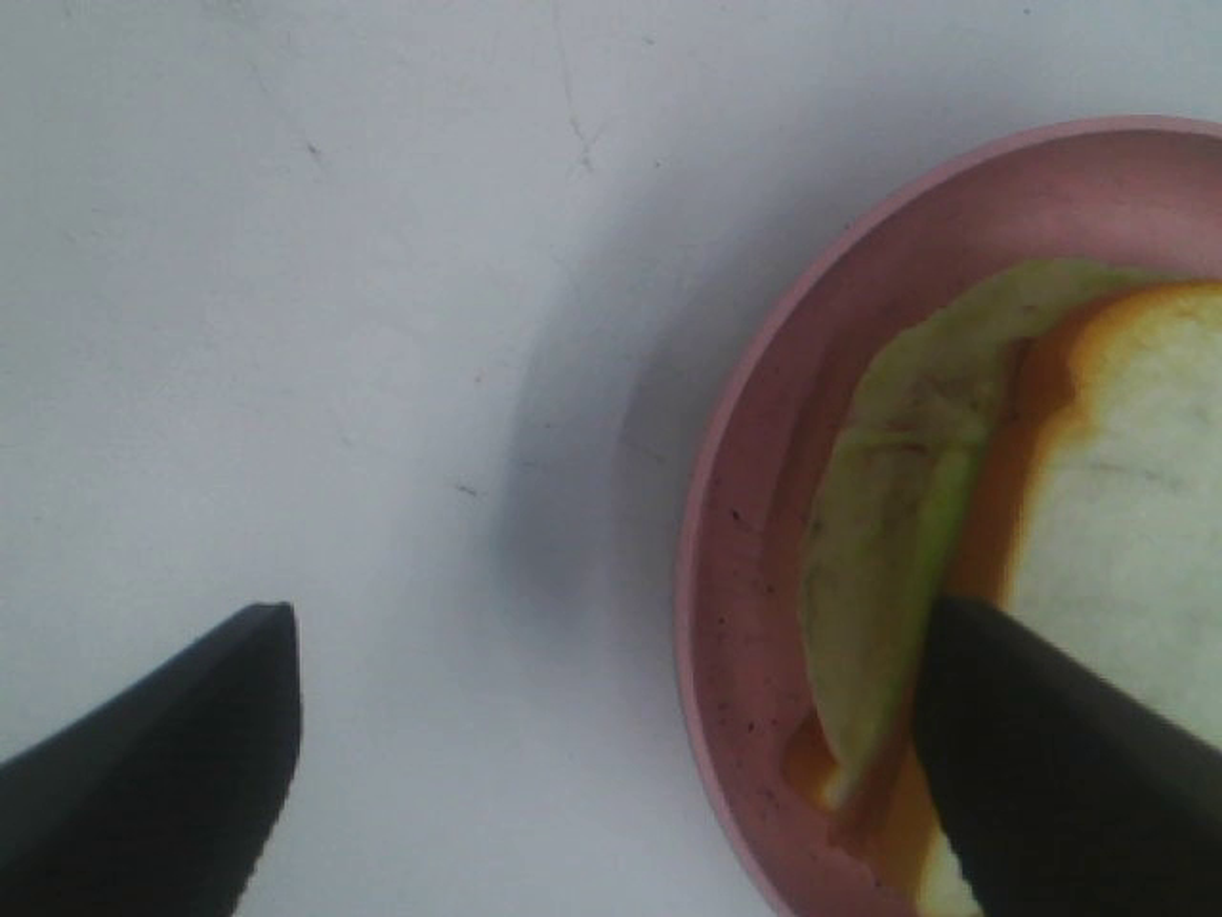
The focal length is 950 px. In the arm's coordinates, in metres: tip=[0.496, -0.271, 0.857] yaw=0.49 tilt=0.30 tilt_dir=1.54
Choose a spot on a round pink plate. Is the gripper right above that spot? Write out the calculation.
Round pink plate: at (736, 495)
Where the gripper would land: (534, 506)
Error right in the picture ≈ 0.046 m
Error up in the picture ≈ 0.003 m
Picture right, in the arm's axes = (cos(yaw), sin(yaw)) = (cos(0.49), sin(0.49)) = (0.882, 0.471)
Picture up, in the arm's axes = (-sin(yaw), cos(yaw)) = (-0.471, 0.882)
Move = error right × picture right + error up × picture up = 0.046 × (0.882, 0.471) + 0.003 × (-0.471, 0.882) = (0.039, 0.024) m
New position = tip + move = (0.496, -0.271) + (0.039, 0.024) = (0.535, -0.247) m
Length of the move = √(0.039² + 0.024²) = 0.046 m
Lined up (within 0.02 m)? 0.046 ≥ 0.02, so no
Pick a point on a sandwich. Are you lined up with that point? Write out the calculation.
Sandwich: at (1129, 478)
Where the gripper would land: (534, 506)
Error right in the picture ≈ 0.111 m
Error up in the picture ≈ 0.013 m
Picture right, in the arm's axes = (cos(yaw), sin(yaw)) = (cos(0.49), sin(0.49)) = (0.882, 0.471)
Picture up, in the arm's axes = (-sin(yaw), cos(yaw)) = (-0.471, 0.882)
Move = error right × picture right + error up × picture up = 0.111 × (0.882, 0.471) + 0.013 × (-0.471, 0.882) = (0.092, 0.064) m
New position = tip + move = (0.496, -0.271) + (0.092, 0.064) = (0.588, -0.207) m
Length of the move = √(0.092² + 0.064²) = 0.112 m
Lined up (within 0.02 m)? 0.112 ≥ 0.02, so no
